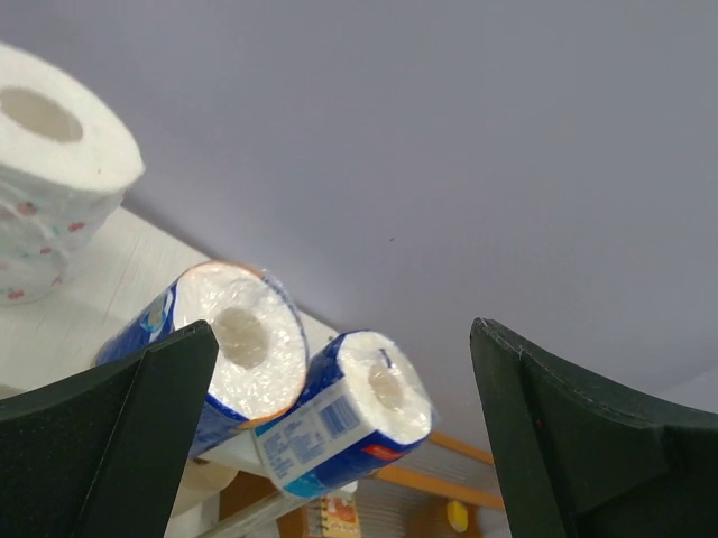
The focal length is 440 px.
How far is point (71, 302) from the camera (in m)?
0.314
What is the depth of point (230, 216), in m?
0.436
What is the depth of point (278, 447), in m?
0.345
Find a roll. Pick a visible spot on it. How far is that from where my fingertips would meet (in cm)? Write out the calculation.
Where the fingertips would meet: pixel (341, 329), depth: about 14.9 cm
Roll: pixel (362, 414), depth: about 30.7 cm
Forward = object depth - fingertip depth = 30.7 - 14.9 = 15.8 cm
Right of the fingertips: about 0.7 cm
Down from the fingertips: about 7.9 cm
Straight-line distance = sqrt(forward^2 + right^2 + down^2) = sqrt(15.8^2 + 0.7^2 + 7.9^2) = 17.7 cm
